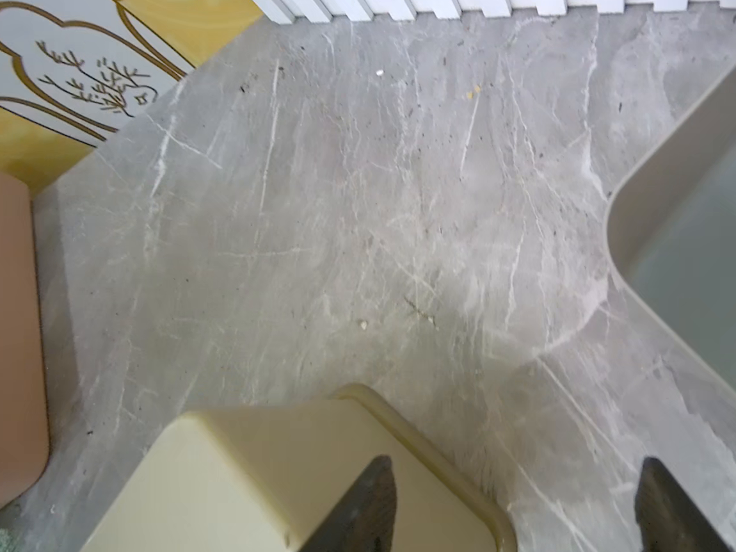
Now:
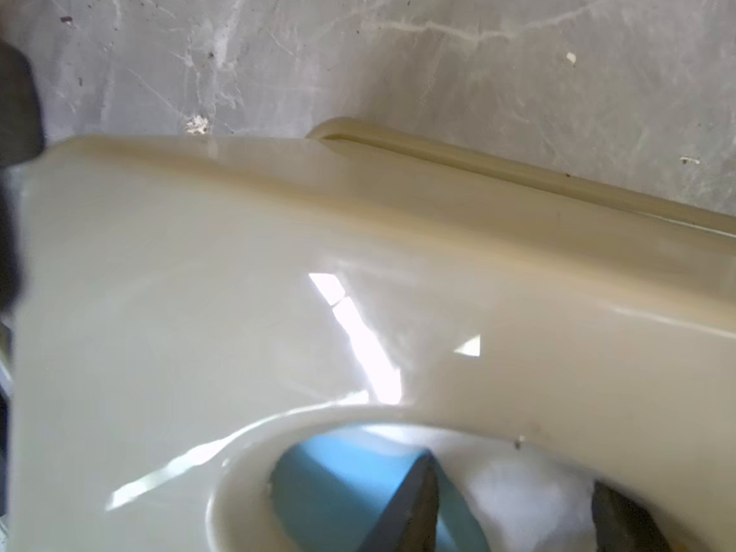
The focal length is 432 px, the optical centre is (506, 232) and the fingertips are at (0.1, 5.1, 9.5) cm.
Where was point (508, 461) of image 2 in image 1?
out of view
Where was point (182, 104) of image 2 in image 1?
[133, 482]
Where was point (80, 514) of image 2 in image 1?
out of view
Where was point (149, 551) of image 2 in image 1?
out of view
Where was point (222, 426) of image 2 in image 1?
out of view
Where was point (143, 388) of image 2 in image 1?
out of view
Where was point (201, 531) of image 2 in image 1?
out of view
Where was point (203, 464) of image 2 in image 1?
out of view
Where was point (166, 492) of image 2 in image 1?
out of view
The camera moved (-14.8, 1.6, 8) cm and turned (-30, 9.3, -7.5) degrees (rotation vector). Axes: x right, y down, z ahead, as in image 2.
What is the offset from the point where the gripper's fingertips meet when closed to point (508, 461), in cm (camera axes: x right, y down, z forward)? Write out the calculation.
In image 1: out of view, so can't triangulate
Estimated depth ≈ 8.7 cm
Right of the camera ≈ 0.0 cm
Down from the camera ≈ 4.3 cm
From the fingertips = (right, down, depth) - fingertips = (0.0, 4.3, 8.7) - (0.1, 5.1, 9.5) = (-0.1, -0.8, -0.8) cm
If I closed now, would that point be between the fingertips? maybe
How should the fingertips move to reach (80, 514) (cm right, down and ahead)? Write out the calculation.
In image 1: out of view, so can't triangulate
Estimated depth ≈ 8.3 cm
Right of the camera ≈ -8.2 cm
Down from the camera ≈ 5.1 cm
From the fingertips = (right, down, depth) - fingertips = (-8.2, 5.1, 8.3) - (0.1, 5.1, 9.5) = (-8.3, 0.0, -1.2) cm
If I closed now, would that point be between the fingertips? no
